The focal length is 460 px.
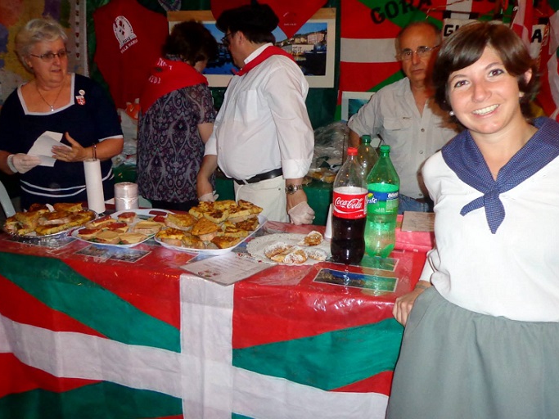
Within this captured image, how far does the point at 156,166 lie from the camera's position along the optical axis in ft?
9.19

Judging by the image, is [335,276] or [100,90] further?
[100,90]

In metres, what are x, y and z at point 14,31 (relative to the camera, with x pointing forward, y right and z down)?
(3.46, -1.99, -1.33)

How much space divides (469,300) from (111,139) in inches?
79.2

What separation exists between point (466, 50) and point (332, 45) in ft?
8.96

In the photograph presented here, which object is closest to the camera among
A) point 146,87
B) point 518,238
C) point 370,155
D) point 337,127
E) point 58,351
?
point 518,238

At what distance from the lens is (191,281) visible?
5.16 ft

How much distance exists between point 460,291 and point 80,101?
2.12 m

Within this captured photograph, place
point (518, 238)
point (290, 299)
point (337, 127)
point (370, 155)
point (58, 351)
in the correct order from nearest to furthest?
1. point (518, 238)
2. point (290, 299)
3. point (58, 351)
4. point (370, 155)
5. point (337, 127)

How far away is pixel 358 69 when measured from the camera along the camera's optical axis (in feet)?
12.2

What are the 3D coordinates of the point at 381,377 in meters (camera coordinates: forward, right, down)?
(1.51, 0.33, 0.54)

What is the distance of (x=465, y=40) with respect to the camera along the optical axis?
1.14m

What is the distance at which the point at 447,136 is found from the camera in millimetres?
2630

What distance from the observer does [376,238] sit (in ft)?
5.67

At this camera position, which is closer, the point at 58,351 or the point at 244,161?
the point at 58,351

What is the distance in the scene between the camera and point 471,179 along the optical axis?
3.82ft

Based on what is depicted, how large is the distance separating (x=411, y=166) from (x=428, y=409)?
173 centimetres

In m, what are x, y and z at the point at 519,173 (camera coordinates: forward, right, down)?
(1.09, 0.56, -0.09)

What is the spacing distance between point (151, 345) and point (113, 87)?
3.16 metres

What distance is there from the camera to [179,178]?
9.23 ft

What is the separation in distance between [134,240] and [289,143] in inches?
33.6

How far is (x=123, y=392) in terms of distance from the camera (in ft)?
5.87

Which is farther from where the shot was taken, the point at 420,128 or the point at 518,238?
the point at 420,128
